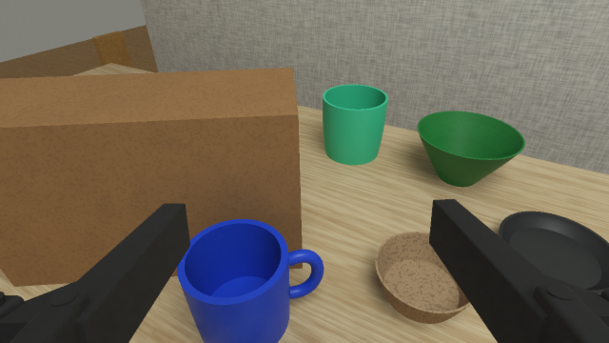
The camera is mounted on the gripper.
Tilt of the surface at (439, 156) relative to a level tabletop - 62°
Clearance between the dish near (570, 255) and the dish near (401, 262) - 4.8 cm
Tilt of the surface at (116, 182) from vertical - 0°
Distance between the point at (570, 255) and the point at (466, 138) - 17.7 cm
